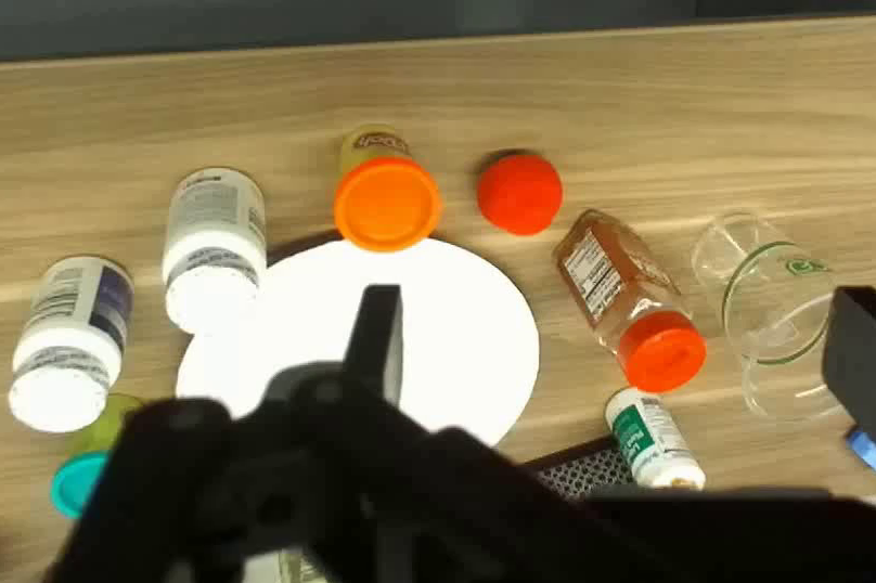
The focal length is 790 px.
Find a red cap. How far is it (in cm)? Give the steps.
Pixel: (519, 183)
Endpoints: (477, 194), (562, 194)
Apparent size = 562 - 477 = 85 px
Actual size ≈ 4.5 cm
Depth = focal length × actual size / apparent size = 790 × 4.5 / 85 = 41.8 cm
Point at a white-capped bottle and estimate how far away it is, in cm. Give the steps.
Pixel: (216, 232)
Endpoints: (165, 250), (265, 250)
Apparent size = 265 - 165 = 100 px
Actual size ≈ 4.3 cm
Depth = focal length × actual size / apparent size = 790 × 4.3 / 100 = 34.0 cm
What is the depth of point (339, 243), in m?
0.425
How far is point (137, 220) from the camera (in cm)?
41.3
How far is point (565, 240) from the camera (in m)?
0.480
